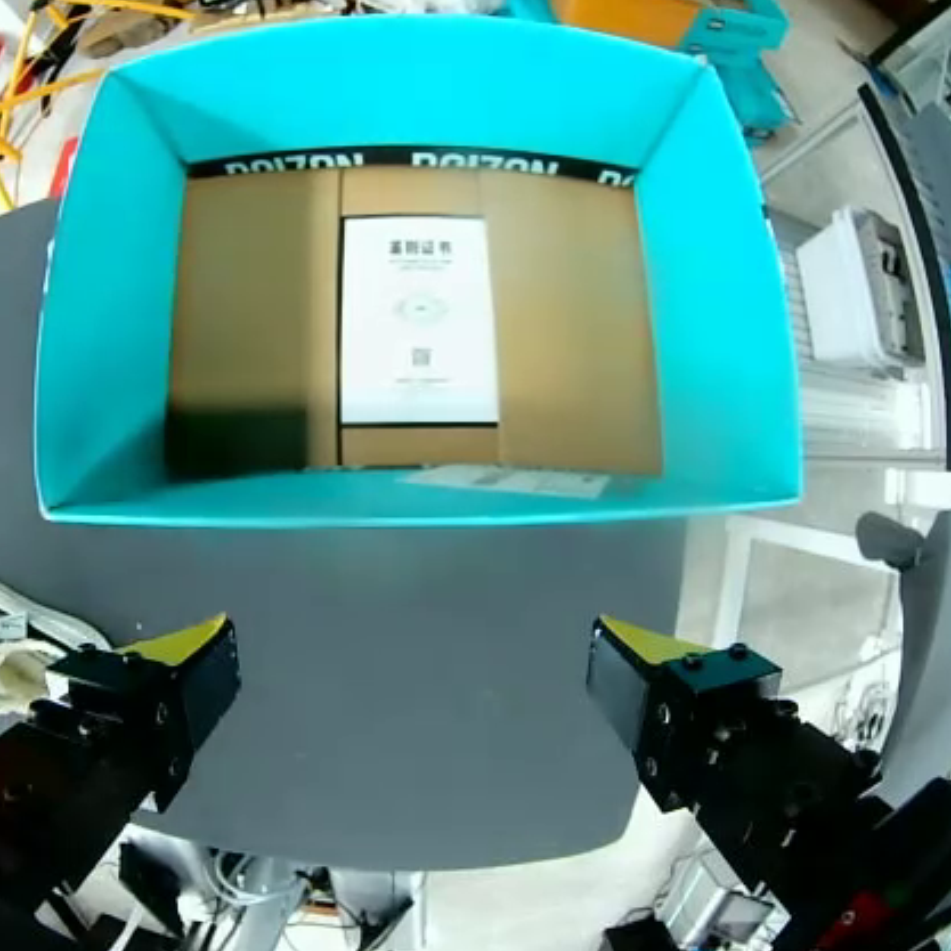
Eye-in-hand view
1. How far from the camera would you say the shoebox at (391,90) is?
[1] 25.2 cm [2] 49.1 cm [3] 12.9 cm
1
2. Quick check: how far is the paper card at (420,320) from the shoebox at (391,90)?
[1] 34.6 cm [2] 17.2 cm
2
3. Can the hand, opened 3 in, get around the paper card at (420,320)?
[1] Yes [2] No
2
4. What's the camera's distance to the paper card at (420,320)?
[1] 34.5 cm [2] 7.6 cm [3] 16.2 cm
1
